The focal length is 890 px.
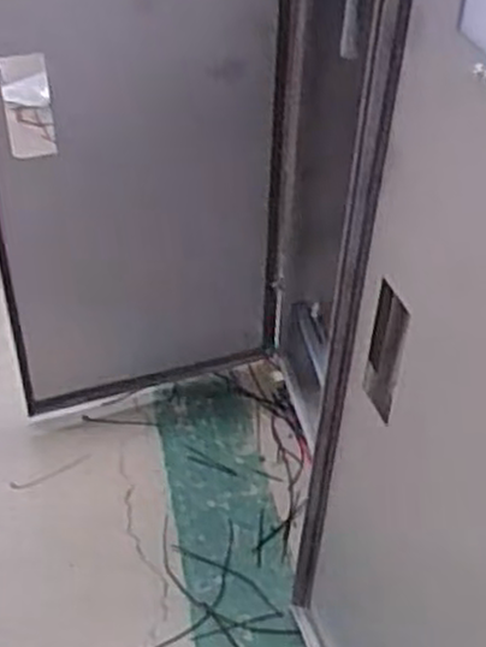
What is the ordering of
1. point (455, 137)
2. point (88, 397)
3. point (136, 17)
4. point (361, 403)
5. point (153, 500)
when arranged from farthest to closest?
1. point (88, 397)
2. point (153, 500)
3. point (136, 17)
4. point (361, 403)
5. point (455, 137)

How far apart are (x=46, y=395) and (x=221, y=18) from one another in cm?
62.4

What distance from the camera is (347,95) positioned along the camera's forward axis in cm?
127.4

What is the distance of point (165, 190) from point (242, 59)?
0.756 ft

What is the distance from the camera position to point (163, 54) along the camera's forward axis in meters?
1.195

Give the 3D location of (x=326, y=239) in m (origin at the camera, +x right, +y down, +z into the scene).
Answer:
(0.130, -0.127, 1.405)

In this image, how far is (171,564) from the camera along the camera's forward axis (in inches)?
47.52

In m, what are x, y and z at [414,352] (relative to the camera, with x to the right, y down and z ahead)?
(0.148, 0.026, 0.767)

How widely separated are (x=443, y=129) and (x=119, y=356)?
88.2 centimetres

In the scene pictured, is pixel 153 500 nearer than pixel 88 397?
Yes

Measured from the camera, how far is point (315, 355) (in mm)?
1478

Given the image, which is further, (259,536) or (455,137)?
(259,536)

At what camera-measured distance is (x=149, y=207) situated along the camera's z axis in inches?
53.35

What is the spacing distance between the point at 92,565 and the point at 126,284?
1.464ft

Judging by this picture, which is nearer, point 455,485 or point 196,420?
point 455,485

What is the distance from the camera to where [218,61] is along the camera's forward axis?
1.205 meters

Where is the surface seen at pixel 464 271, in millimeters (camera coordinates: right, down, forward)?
(164, -38, 663)

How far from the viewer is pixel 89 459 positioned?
1.345 meters

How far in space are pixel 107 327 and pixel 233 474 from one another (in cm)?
31.3

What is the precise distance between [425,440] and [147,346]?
2.420 feet

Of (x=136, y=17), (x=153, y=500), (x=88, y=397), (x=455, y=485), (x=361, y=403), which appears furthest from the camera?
(x=88, y=397)

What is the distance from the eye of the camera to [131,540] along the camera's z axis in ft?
4.058

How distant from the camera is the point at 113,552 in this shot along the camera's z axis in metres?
1.222
